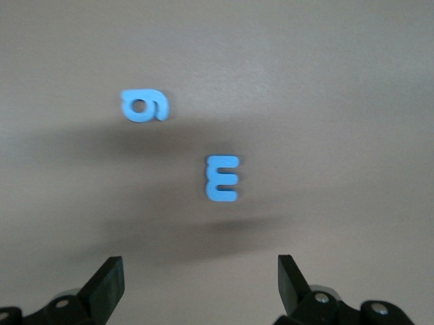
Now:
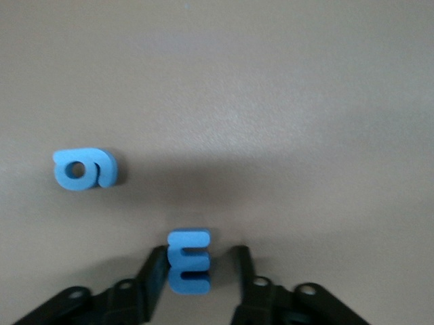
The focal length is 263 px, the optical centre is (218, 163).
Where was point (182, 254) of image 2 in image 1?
[217, 172]
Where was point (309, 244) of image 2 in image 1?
[309, 170]
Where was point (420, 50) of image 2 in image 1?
[408, 22]
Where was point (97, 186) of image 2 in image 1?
[155, 119]
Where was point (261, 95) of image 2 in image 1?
[282, 53]
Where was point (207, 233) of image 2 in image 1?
[237, 158]
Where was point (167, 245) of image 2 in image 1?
[206, 165]
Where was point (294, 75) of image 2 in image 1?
[309, 38]
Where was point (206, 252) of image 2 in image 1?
[235, 171]
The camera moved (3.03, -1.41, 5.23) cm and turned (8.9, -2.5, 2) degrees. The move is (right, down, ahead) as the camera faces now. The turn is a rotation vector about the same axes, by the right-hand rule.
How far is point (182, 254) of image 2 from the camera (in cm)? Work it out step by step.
Same point in image 1: (217, 172)
Lens distortion: small
With the camera's turn undone = (217, 172) rotated by (-8.9, 2.5, -2) degrees = (230, 213)
Disparity in x = 230 - 182 = 48 px
Pixels from centre = 230 - 218 = 12 px
Depth = (focal length * move right - pixels from centre * move ahead) / disparity = (263 * 3.03 - 12 * 5.23) / 48 = (796.89 - 62.76) / 48 = 734.13 / 48 = 15.3 cm
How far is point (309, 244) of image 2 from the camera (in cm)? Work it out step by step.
Same point in image 1: (309, 170)
Lens distortion: small
With the camera's turn undone = (309, 170) rotated by (-8.9, 2.5, -2) degrees = (325, 208)
Disparity in y = 208 - 244 = -36 px
Pixels from centre = 208 - 163 = 45 px
Depth = (focal length * move down - pixels from centre * move ahead) / disparity = (263 * (-1.41) - 45 * 5.23) / (-36) = (-370.83 - 235.35) / (-36) = -606.18 / (-36) = 16.8 cm
